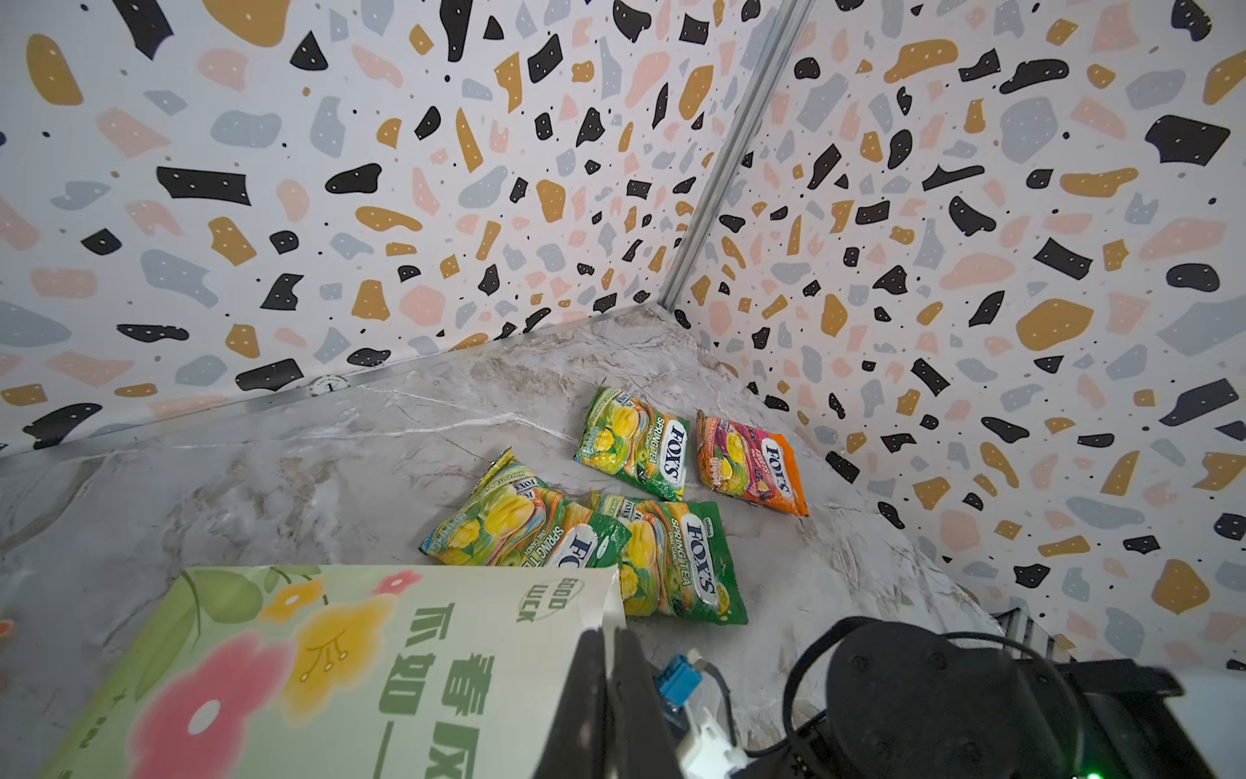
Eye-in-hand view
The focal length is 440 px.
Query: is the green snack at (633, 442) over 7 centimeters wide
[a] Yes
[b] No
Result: [a] Yes
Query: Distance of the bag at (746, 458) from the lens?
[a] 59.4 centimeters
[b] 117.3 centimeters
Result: [a] 59.4 centimeters
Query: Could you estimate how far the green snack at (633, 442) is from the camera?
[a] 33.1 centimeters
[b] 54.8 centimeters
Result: [b] 54.8 centimeters
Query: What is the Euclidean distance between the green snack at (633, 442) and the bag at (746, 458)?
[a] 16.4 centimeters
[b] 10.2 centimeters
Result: [a] 16.4 centimeters
